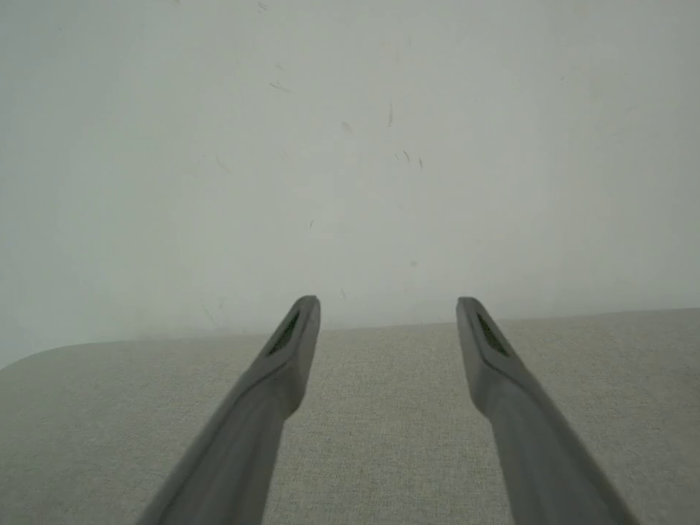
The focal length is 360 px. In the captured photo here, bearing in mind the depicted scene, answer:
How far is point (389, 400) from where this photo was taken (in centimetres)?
30.1

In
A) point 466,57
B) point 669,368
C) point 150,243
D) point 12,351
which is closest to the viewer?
point 669,368

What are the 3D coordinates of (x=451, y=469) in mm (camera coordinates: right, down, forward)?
(67, 137, 222)

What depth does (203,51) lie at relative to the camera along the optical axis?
0.532 m

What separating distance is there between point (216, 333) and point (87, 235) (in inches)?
10.86

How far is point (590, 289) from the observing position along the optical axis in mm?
499

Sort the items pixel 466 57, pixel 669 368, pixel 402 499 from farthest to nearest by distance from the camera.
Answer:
pixel 466 57
pixel 669 368
pixel 402 499

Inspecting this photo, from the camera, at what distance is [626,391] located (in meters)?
0.266

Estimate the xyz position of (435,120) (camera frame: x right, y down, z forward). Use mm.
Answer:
(116, -190, 488)

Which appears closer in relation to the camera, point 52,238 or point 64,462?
point 64,462

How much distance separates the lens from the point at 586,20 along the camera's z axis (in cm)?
40.9

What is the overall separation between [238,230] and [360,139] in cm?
24.8

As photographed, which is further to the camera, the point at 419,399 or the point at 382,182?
the point at 382,182

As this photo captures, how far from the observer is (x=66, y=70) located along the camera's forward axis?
58.5 centimetres

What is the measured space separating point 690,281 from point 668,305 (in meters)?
0.044

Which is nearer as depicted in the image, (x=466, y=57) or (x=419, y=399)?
(x=419, y=399)

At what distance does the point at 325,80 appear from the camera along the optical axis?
1.662ft

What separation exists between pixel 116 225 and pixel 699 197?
89.1 cm

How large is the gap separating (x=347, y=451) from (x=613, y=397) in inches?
8.64

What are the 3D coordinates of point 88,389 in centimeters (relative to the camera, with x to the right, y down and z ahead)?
(-28.7, 14.0, 41.6)

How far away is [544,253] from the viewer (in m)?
0.502

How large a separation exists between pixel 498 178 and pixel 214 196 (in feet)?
1.411

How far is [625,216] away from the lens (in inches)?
18.03
